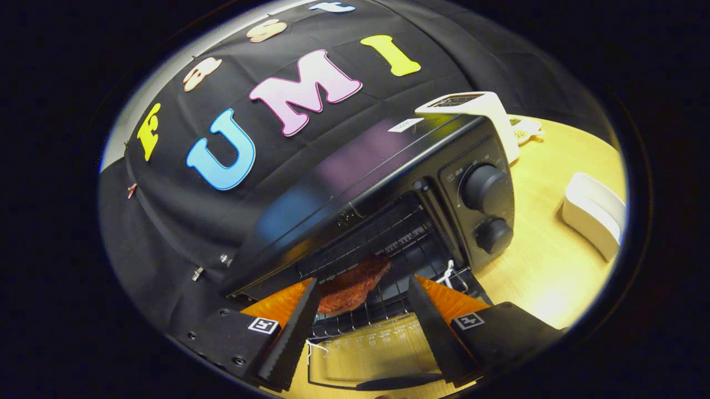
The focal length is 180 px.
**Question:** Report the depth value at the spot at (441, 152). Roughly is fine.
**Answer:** 9 centimeters

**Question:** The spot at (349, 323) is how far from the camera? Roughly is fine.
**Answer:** 19 centimeters

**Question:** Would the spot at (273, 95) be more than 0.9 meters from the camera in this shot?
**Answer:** nope

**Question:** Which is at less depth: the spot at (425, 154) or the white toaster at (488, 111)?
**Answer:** the spot at (425, 154)

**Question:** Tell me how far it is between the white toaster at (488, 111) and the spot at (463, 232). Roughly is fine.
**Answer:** 24 centimeters

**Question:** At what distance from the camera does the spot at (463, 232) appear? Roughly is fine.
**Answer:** 12 centimeters

